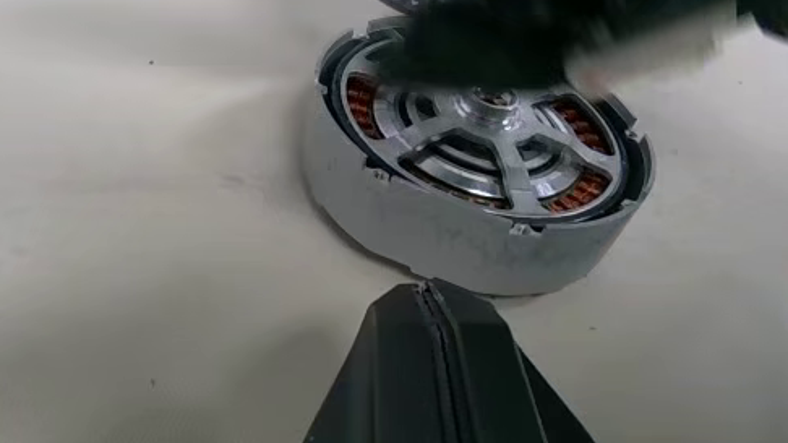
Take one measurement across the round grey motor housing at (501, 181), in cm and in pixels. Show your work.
Actual span: about 7.5 cm
Opposite edges: (319, 112), (624, 228)
Span in the image = sqrt((624 - 319)^2 + (228 - 112)^2) = 326 px
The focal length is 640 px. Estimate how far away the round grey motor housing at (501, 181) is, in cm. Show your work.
Depth = focal length * actual span / span in the image = 640 * 7.5 / 326 = 14.7 cm
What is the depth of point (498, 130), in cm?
15.2
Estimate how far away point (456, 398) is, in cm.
6.4
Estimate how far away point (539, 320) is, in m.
0.150
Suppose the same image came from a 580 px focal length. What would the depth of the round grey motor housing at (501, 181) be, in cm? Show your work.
Depth = focal length * actual span / span in the image = 580 * 7.5 / 326 = 13.3 cm
